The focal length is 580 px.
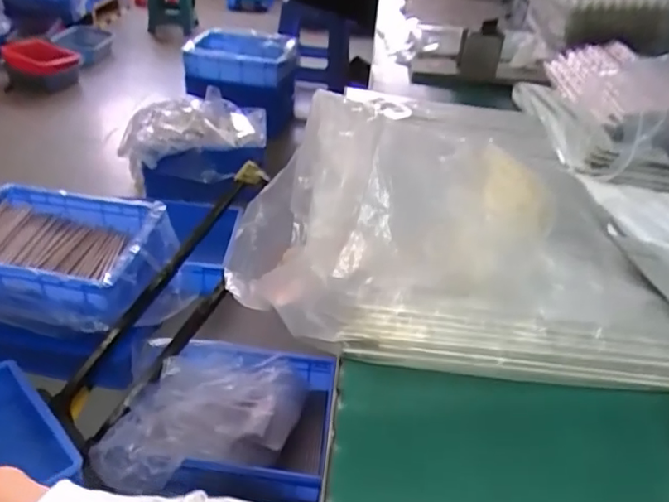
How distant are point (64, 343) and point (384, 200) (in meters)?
1.006

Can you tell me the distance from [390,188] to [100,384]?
103.6 centimetres

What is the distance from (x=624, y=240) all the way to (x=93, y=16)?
266.4 cm

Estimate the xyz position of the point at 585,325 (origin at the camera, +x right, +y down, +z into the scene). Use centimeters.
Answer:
(18.5, 5.5, 44.0)

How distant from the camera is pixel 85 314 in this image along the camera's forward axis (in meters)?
1.120

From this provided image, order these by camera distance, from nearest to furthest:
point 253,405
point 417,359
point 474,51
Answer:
point 417,359 → point 474,51 → point 253,405

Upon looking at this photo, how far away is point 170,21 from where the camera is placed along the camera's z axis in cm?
265.6

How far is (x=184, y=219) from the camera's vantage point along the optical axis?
5.676 feet

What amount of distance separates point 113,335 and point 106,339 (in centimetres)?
2.0

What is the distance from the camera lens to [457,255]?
1.495 feet

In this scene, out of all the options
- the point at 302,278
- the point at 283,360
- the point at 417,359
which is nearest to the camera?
the point at 302,278

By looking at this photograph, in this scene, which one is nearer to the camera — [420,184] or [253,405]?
[420,184]

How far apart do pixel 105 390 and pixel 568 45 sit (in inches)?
43.94

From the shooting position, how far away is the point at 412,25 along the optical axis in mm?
1103

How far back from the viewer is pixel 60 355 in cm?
119.4

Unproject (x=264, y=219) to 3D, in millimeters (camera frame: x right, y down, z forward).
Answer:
(-68, -31, 553)

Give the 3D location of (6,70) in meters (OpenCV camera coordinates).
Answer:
(-1.287, -0.707, 2.180)

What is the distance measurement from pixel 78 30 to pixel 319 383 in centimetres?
205.6

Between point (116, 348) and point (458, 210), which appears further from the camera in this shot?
point (116, 348)

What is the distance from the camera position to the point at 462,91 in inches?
34.09

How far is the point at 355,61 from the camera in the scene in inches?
99.60

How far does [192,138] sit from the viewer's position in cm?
169.2

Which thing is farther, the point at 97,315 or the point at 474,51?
the point at 97,315
